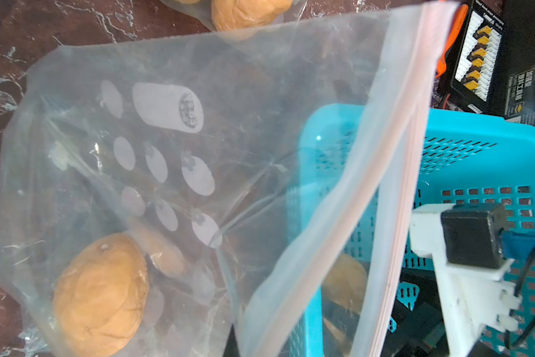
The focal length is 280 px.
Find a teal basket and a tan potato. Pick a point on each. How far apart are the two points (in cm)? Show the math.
Teal basket: at (487, 161), depth ~ 28.3 cm
Tan potato: at (102, 283), depth ~ 18.1 cm
Gap in the image plane ~ 35.0 cm
Depth gap = 28.3 - 18.1 = 10.2 cm
Distance = sqrt(gap in the image plane**2 + depth gap**2) = sqrt(35.0**2 + 10.2**2) = 36.5 cm
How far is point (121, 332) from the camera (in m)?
0.183
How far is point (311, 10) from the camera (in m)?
0.326
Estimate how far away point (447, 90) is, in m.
0.359
